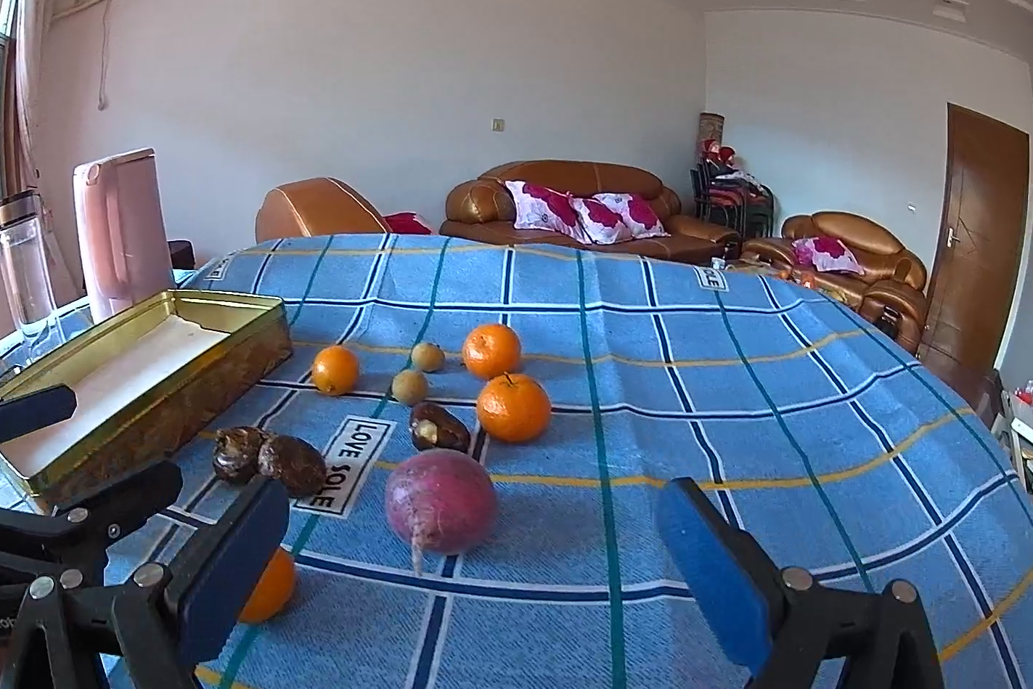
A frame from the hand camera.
[INFO] the orange at (512,407) est. width: 0.047 m
[INFO] distance the orange at (512,407) to the pink kettle at (125,253): 0.500 m
[INFO] further back: the pink kettle or the orange at (512,407): The pink kettle
